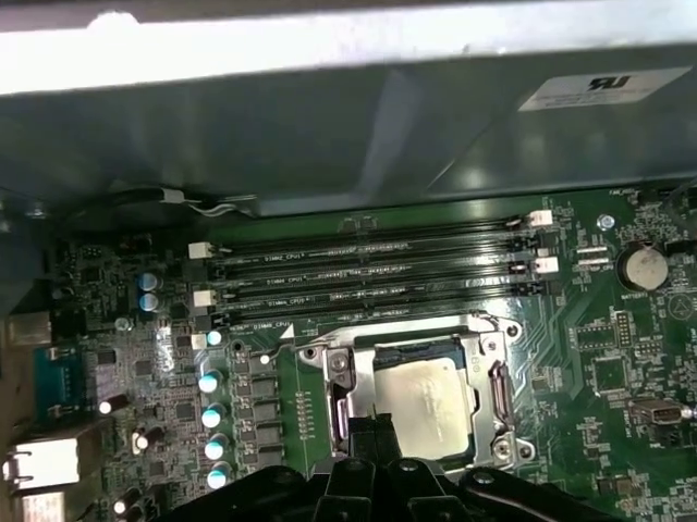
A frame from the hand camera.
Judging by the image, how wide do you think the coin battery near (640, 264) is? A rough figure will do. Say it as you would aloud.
Two centimetres.

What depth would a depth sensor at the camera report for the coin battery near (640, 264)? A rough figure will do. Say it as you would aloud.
Twenty centimetres.

